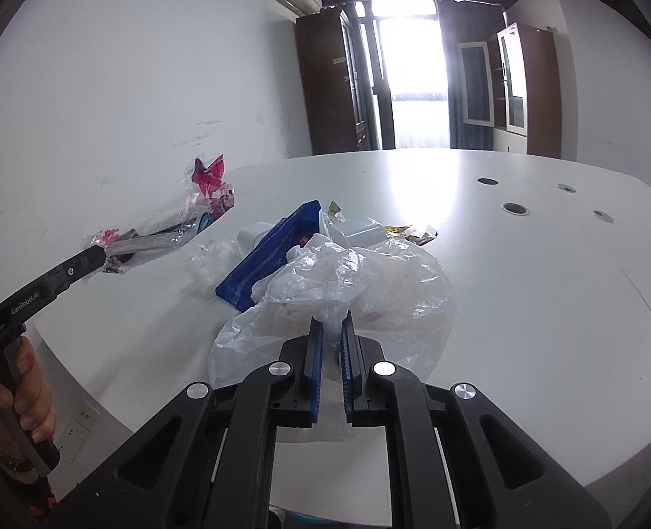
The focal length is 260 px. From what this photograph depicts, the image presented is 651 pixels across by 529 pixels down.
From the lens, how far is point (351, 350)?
3.66 inches

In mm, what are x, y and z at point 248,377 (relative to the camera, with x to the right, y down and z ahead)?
(-24, 36, 76)

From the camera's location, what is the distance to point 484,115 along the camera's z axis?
88.38 inches

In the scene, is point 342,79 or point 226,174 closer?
point 226,174

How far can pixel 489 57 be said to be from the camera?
1715mm

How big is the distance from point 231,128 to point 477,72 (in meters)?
2.703

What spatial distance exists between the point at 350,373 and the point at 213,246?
0.329 m

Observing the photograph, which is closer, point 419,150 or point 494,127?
point 419,150

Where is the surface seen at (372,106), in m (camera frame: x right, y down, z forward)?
(0.568, -1.904, 2.737)

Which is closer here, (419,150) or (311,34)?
(419,150)

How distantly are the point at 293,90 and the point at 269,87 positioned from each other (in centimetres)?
42.0

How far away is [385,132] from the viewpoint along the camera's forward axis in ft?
9.848

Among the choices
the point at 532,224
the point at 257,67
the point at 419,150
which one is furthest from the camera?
the point at 257,67

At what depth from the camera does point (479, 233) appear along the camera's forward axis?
0.375m

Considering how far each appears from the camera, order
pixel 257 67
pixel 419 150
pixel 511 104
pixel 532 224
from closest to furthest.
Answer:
pixel 532 224, pixel 419 150, pixel 257 67, pixel 511 104

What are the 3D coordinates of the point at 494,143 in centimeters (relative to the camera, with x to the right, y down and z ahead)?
(189.5, -134.0, 228.6)

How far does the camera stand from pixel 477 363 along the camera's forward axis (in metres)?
0.195

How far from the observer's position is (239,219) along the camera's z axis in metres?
0.584

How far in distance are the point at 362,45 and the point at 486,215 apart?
301.8 cm

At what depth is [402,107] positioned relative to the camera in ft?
9.335

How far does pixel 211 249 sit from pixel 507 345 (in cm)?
38.4

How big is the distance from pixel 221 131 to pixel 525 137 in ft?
7.564

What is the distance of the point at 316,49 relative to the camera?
176.6 cm
